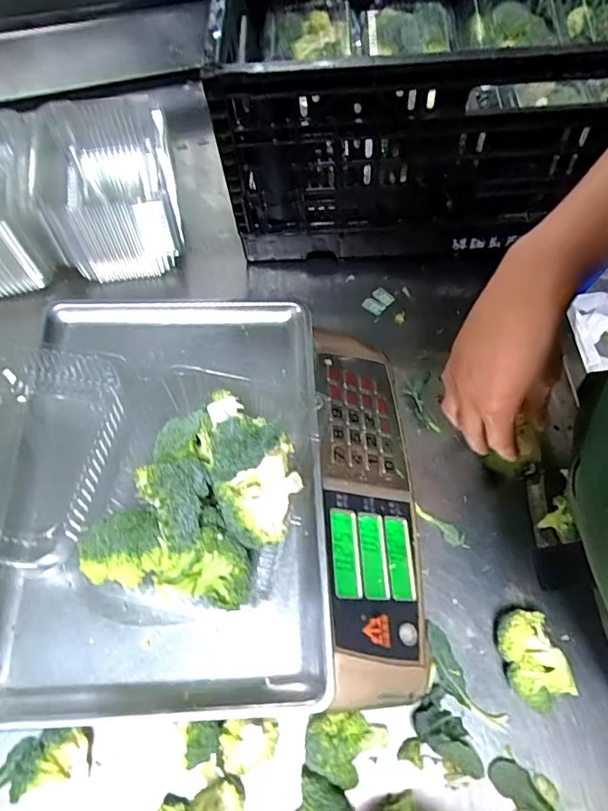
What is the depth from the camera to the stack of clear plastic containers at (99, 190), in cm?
60.9
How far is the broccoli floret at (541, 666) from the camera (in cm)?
45.8
